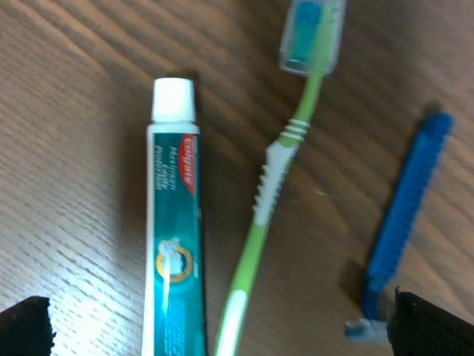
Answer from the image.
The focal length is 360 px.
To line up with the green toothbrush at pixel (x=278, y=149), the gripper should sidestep right.
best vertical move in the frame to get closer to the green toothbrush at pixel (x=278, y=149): up
